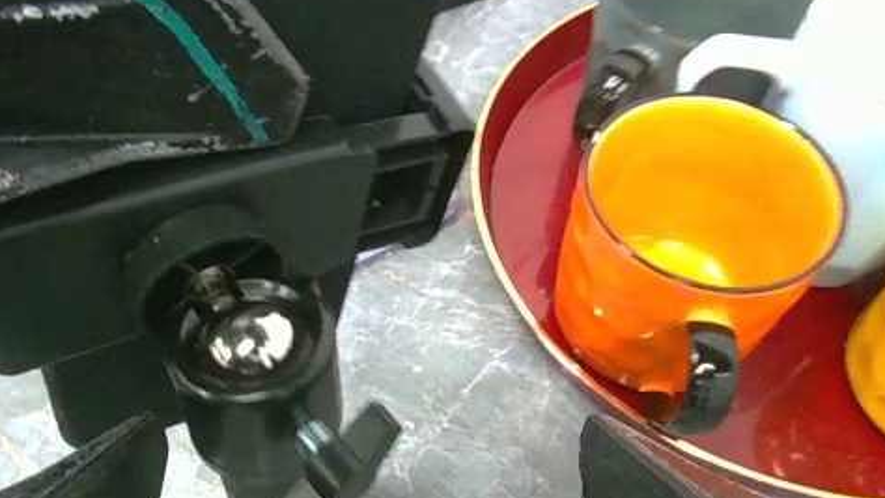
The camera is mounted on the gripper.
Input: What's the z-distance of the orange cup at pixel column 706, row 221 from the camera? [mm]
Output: 306 millimeters
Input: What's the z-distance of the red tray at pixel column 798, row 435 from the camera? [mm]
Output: 287 millimeters
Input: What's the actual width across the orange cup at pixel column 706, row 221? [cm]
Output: 7.8 centimeters
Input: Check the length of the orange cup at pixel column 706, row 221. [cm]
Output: 11.2 centimeters
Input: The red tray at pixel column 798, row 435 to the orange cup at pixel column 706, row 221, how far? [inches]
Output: 3.7 inches
